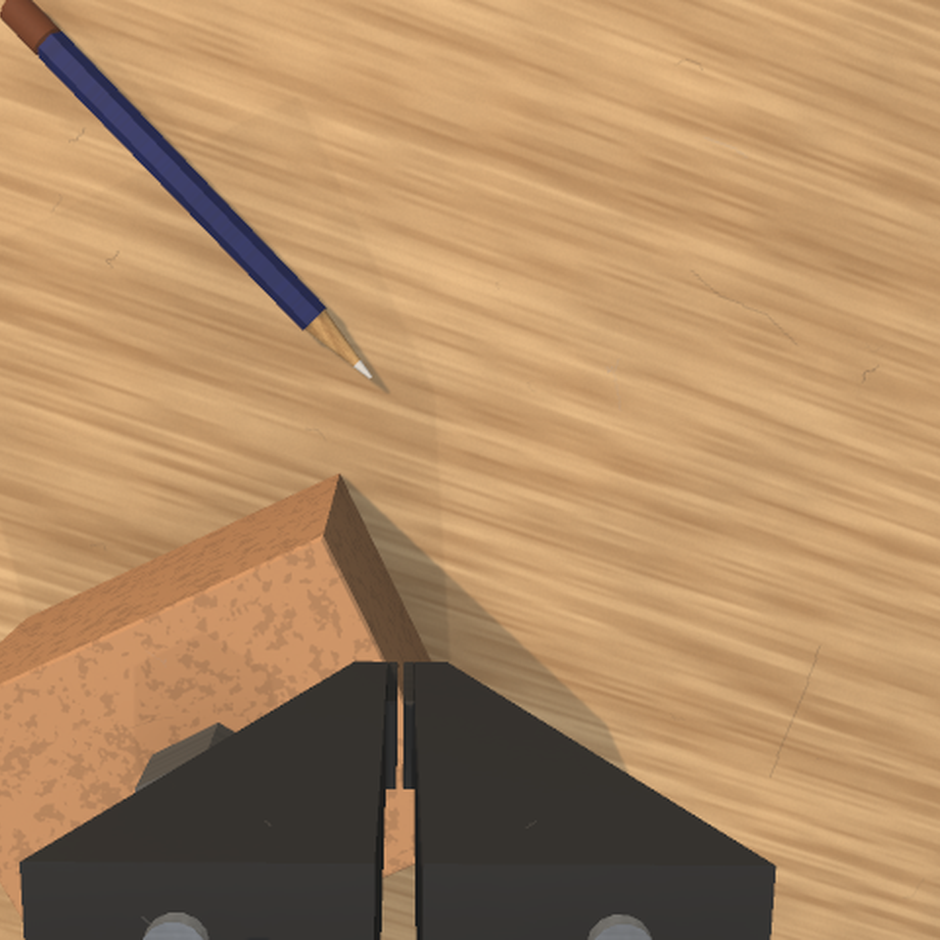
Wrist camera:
How far ahead of your fingertips is the pencil at 175,175, counting only the way the gripper faces?

6.2 in

Distance of the box at 165,672 from the gripper fingertips?

4.2 in

State whether the pencil at 175,175 appears left or right of the gripper.

left

The surface at 694,108 — how far ahead of the fingertips along the approach axis?

6.7 in

How far to the side of the end effector does the surface at 694,108 lie?

3.5 in right

From the hand camera, give the pencil at 175,175's vertical offset from the gripper centerline.

3.8 in up

Which side of the fingers is the surface at 435,604 on, and how far over?

0.4 in right

